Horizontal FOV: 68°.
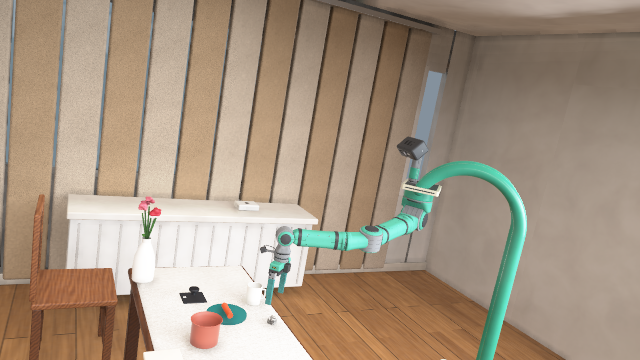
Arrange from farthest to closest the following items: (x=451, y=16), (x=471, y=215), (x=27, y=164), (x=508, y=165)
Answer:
(x=471, y=215), (x=508, y=165), (x=451, y=16), (x=27, y=164)

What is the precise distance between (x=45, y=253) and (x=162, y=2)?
6.819ft

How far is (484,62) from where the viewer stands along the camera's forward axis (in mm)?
4832

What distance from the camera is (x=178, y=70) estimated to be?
3664 mm

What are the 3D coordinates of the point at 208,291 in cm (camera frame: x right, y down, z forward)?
(-54.6, 54.6, 231.0)

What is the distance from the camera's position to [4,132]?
3255 mm

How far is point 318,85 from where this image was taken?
425.9 centimetres

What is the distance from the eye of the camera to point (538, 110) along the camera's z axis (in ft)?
13.907

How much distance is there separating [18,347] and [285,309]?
6.077 ft

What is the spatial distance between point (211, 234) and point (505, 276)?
2.225 metres

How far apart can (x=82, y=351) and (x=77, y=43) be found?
6.790 feet

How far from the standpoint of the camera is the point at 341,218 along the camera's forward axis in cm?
469.4

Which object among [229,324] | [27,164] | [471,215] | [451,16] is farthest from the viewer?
[471,215]

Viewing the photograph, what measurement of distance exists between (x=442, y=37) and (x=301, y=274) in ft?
8.991

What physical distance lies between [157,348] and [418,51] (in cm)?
376.1

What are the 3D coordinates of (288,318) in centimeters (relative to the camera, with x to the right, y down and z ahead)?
(-25.0, 109.7, 374.0)

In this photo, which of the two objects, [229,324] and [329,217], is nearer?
[229,324]

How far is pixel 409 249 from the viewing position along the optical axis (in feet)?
17.297

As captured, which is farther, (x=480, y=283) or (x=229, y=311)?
(x=480, y=283)

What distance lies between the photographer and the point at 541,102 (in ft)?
13.836

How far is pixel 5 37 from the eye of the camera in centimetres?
312.6

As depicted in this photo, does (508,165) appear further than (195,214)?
Yes

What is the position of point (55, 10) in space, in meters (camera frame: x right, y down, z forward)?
(-1.801, -1.154, 3.213)
